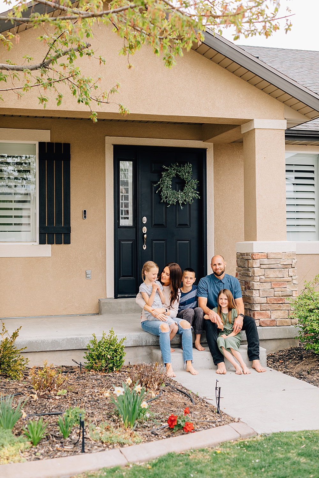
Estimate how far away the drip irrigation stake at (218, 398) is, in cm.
381.2
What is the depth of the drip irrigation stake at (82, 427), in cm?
297.9
